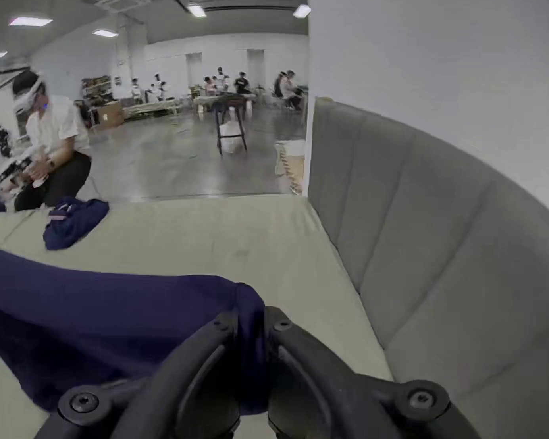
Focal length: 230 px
The distance from the camera to pixel (313, 178) is 0.792 m.
Pixel (213, 186) and pixel (383, 122) differ in depth, and the closer of them is pixel (383, 122).
Going straight from pixel (429, 187) to pixel (374, 314) covers 0.284 m.
Measured from the camera, pixel (233, 189) is 2.002 m away.
The distance from the camera to pixel (374, 314) is 0.425 m.
Between pixel (429, 187) and pixel (147, 233), the nearer to the camera turns out to be pixel (429, 187).
Pixel (213, 186) lies at a distance from pixel (313, 178) of about 1.471 m.
